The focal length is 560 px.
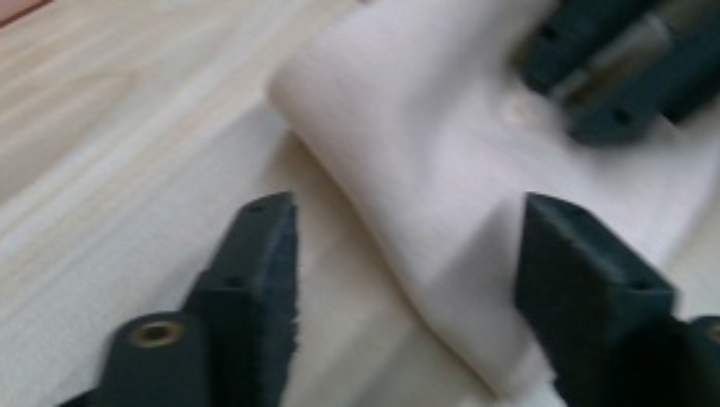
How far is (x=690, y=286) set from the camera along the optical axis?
0.442 ft

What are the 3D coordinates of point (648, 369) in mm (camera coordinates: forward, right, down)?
(67, 35, 20)

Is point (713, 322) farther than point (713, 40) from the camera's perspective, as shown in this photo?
No

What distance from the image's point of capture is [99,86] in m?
0.134

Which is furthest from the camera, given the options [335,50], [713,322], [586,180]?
[586,180]

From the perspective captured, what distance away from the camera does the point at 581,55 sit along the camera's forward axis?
0.118m

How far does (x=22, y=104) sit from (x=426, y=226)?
0.318 feet

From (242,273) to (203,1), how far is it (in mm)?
107

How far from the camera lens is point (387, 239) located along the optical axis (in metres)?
0.101

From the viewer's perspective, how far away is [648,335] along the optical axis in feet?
0.218

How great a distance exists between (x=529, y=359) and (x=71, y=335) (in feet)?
0.276

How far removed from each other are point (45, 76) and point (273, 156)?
0.058 meters

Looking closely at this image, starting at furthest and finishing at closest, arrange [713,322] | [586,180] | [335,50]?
1. [586,180]
2. [335,50]
3. [713,322]

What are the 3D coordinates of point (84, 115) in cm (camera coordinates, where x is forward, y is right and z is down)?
(12.9, -6.4, -2.0)

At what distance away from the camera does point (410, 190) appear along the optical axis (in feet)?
0.327

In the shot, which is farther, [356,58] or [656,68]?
[656,68]

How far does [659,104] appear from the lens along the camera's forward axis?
119 millimetres

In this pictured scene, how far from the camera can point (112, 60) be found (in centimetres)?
13.8

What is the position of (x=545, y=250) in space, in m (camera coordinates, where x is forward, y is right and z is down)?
(0.085, 0.028, 0.007)

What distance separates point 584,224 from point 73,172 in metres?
0.104

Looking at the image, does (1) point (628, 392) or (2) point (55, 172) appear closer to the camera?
(1) point (628, 392)

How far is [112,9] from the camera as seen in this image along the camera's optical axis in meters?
0.146

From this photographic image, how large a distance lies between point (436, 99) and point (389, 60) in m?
0.013
